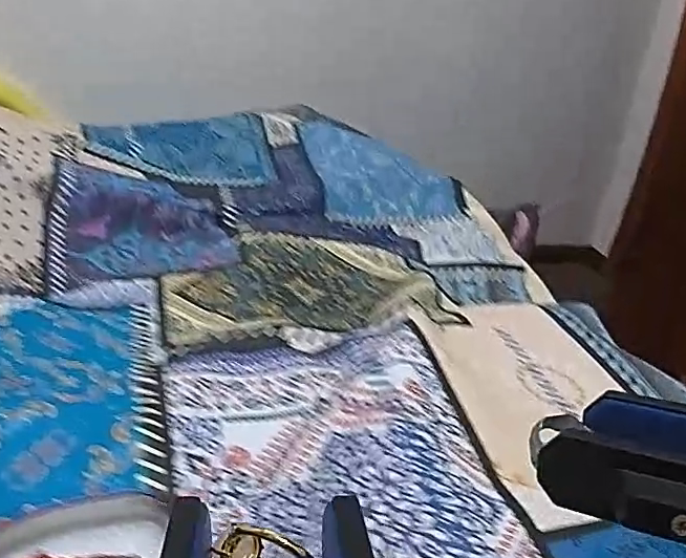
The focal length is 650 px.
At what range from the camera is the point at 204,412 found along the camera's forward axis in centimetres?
34.9

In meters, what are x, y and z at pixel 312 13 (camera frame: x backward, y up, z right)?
(-1.503, 0.661, -0.062)

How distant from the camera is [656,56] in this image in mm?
2020

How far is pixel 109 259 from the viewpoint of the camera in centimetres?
61.7

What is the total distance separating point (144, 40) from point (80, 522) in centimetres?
134.9

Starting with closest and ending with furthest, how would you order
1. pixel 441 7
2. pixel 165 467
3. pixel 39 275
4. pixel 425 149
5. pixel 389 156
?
pixel 165 467 < pixel 39 275 < pixel 389 156 < pixel 441 7 < pixel 425 149

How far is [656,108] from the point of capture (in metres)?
2.060

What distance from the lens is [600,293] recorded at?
223.7 centimetres

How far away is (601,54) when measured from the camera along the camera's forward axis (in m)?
1.940

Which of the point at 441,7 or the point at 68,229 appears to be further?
the point at 441,7

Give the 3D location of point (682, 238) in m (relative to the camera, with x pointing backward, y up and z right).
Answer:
(-1.933, 0.161, 1.130)

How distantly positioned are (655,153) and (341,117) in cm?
117.1

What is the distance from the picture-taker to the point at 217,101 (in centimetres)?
152.2

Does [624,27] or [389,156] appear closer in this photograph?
[389,156]

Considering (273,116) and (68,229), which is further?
(273,116)

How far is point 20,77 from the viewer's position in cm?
127.6

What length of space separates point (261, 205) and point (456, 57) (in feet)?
3.916

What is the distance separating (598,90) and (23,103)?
5.735ft

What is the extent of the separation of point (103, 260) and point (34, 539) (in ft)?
1.387

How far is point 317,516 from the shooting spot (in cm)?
27.4

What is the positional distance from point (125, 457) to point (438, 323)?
0.258 meters

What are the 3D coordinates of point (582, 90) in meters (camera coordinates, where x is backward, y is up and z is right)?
(-1.982, 0.636, 0.801)

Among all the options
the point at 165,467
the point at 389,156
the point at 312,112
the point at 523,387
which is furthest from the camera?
the point at 312,112
